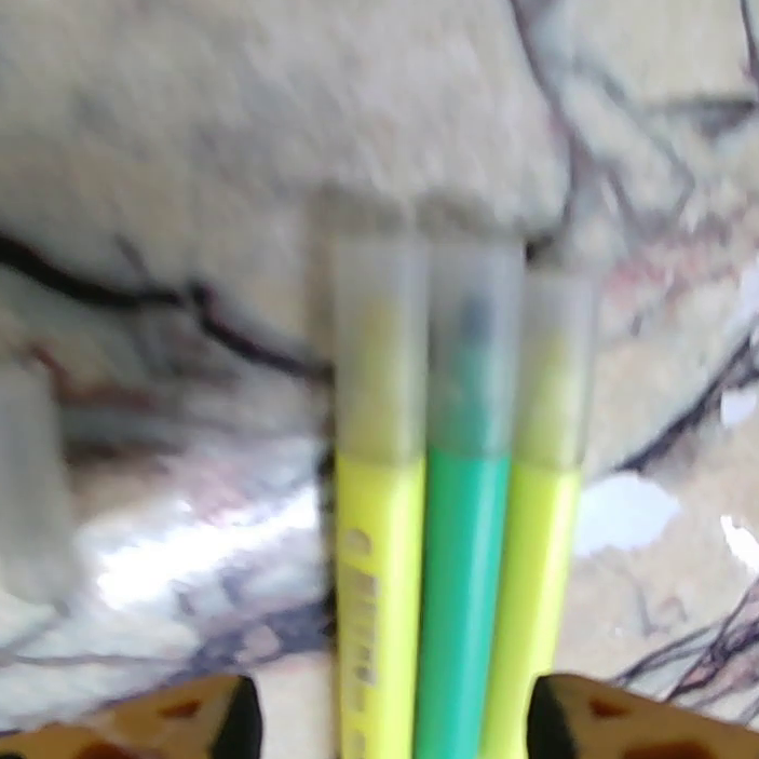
(1) To stop the translucent pen cap at <558, 302> from being pushed sideways into the yellow marker at <380, 275>, which side of the translucent pen cap at <558, 302> should a stopper go on, right or left, as the camera sees it?
Solution: Left.
(2) If the image is turned a quarter turn counterclockwise, does the yellow marker at <380, 275> end up lower or higher than the translucent pen cap at <558, 302>?
Solution: Lower.
